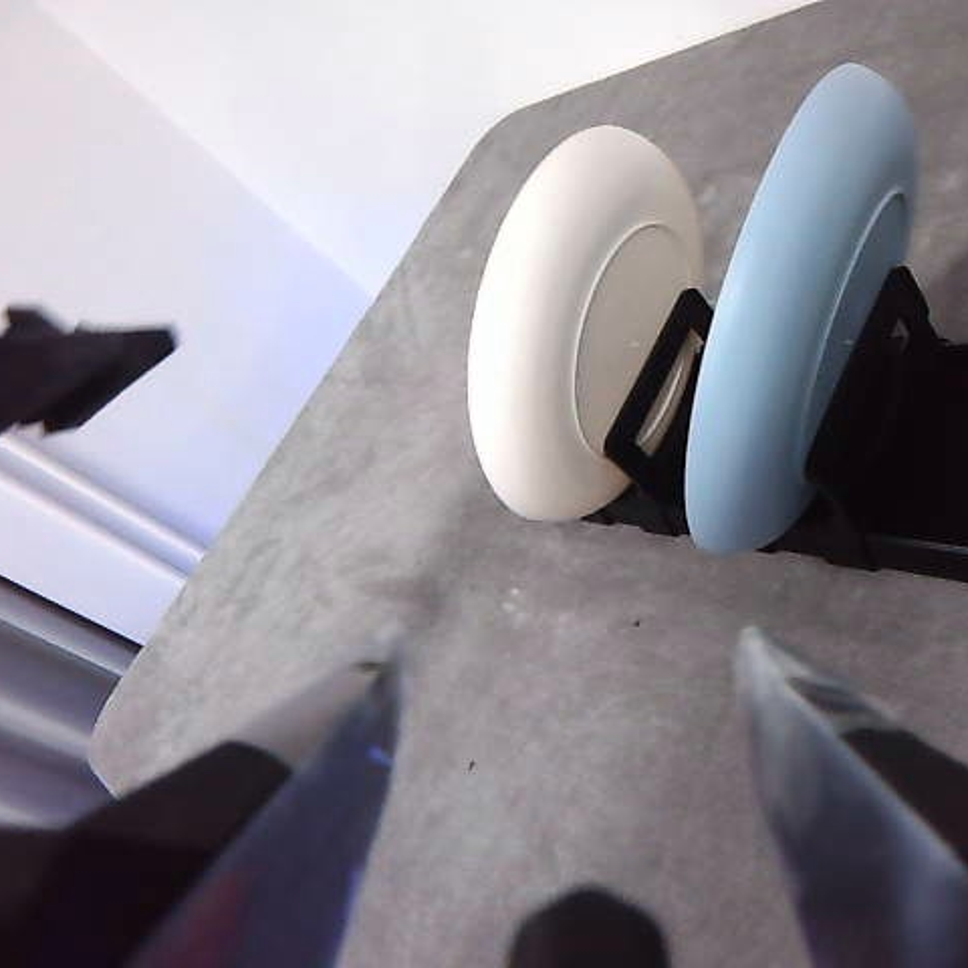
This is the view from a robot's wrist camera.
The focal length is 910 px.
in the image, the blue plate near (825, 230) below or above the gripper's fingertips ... above
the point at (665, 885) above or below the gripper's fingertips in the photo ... below
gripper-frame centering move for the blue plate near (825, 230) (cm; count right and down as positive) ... +8.1, -4.2
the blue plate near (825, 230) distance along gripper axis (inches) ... 7.3
